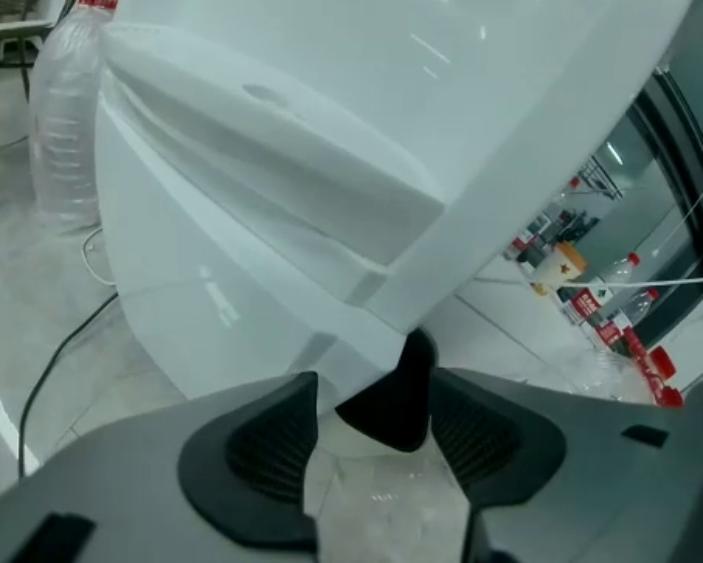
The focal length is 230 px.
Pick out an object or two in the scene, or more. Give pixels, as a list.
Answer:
- cabinet door (200,301)

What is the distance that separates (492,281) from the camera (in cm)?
38.3

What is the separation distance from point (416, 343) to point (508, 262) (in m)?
0.27

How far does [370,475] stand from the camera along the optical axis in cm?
39.0

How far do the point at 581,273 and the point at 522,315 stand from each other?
15.6 cm

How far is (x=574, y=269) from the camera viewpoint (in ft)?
1.16

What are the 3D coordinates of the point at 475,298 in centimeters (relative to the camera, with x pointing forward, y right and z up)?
(40.7, 23.3, -3.5)

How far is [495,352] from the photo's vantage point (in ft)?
1.47

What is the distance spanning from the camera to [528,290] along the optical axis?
398 millimetres

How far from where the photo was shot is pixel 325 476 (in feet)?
1.17

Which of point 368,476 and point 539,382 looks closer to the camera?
point 368,476

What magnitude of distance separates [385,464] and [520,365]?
364mm

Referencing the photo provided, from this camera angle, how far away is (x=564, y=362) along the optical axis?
0.41 meters

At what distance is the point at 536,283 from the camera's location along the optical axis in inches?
16.49

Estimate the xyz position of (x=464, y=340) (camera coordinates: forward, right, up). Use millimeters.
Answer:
(451, 234, -126)

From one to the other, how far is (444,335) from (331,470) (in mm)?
338
